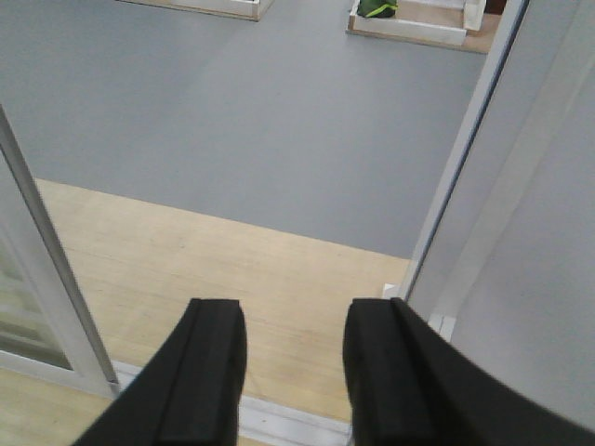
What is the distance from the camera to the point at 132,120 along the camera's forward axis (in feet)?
5.859

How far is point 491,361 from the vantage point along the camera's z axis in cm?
50.1

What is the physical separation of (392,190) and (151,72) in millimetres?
1217

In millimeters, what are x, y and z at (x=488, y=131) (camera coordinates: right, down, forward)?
(152, -62, 366)

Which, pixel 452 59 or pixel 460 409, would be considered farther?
pixel 452 59

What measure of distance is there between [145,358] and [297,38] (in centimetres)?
188.0

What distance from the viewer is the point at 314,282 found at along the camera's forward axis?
128.2 centimetres

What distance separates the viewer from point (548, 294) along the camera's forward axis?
406 mm

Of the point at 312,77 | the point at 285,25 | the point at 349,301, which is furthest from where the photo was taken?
the point at 285,25

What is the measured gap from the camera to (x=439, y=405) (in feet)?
0.255

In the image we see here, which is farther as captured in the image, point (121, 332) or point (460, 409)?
point (121, 332)

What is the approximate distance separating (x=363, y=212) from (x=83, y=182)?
91.8cm

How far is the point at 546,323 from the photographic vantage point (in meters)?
0.413

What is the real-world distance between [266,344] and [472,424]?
3.626 ft

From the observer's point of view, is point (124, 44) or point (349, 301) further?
point (124, 44)

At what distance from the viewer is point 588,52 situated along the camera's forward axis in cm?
31.8

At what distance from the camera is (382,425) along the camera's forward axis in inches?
3.14

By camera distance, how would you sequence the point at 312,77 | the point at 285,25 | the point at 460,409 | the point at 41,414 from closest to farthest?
the point at 460,409 < the point at 41,414 < the point at 312,77 < the point at 285,25

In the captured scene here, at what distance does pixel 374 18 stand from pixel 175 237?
1.749 meters

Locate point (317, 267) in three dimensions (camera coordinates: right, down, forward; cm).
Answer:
(6.0, 16.7, 132.4)

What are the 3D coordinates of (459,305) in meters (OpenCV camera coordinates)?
(0.187, 0.110, 0.530)

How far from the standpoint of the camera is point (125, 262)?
4.190 feet

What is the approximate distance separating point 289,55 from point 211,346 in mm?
2336
